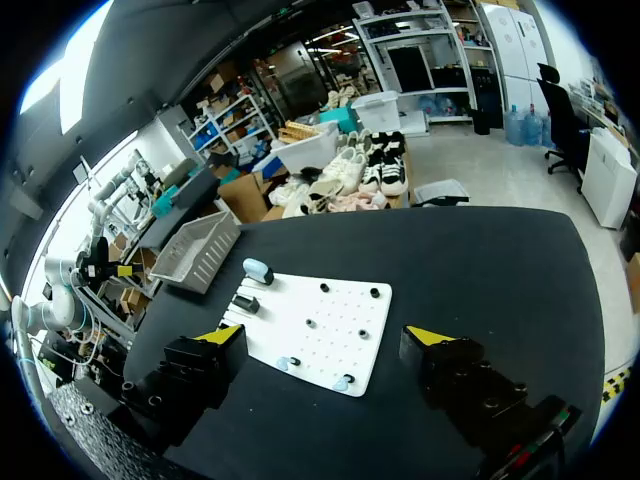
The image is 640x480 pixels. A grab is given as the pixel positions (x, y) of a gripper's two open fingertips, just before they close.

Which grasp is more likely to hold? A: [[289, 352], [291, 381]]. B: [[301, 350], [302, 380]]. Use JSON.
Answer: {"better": "A", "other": "slips"}

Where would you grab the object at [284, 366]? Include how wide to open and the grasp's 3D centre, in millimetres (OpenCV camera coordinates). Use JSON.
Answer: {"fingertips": [[288, 349], [292, 385]], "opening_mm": 55, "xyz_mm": [-46, 156, 250]}

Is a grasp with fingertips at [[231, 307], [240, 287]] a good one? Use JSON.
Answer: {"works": false, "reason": "misses"}

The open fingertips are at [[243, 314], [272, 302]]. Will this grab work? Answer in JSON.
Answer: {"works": false, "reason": "slips"}

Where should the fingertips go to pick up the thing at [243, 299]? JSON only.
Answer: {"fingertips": [[234, 308], [268, 303]]}

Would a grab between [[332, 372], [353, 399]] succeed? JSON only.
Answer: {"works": true}

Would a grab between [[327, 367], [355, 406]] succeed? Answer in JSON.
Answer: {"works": true}

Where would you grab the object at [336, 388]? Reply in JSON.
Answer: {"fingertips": [[331, 366], [359, 402]]}

